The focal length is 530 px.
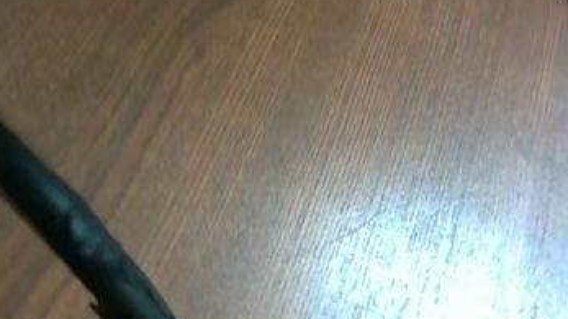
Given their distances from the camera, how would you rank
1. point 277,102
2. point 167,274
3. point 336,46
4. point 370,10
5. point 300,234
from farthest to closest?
point 370,10
point 336,46
point 277,102
point 300,234
point 167,274

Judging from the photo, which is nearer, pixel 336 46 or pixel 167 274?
pixel 167 274

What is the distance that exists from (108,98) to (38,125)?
1.26 inches

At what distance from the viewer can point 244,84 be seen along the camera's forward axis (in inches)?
10.01

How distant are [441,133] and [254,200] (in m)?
0.117

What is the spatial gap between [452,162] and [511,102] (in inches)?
2.65

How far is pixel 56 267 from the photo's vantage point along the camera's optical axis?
0.183 m

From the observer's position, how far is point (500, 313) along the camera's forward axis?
0.842 ft

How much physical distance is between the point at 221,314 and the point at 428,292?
98mm

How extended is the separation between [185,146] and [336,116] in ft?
0.263

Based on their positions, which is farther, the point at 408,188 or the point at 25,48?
the point at 408,188

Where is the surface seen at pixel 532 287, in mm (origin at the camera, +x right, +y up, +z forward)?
(118, -62, 272)

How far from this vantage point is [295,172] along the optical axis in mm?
244

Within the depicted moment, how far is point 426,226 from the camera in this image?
0.261 meters

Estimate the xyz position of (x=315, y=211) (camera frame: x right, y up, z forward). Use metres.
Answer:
(0.013, -0.023, 0.239)

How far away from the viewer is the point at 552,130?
329mm

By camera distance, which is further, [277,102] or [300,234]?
[277,102]

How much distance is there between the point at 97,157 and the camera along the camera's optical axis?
0.208m

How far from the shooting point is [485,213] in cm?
28.0

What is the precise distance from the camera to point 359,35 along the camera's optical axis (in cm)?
30.0

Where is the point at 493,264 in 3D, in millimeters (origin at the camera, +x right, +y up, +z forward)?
(98, -51, 268)

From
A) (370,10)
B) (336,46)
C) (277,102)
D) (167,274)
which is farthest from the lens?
(370,10)

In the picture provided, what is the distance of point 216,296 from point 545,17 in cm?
29.7
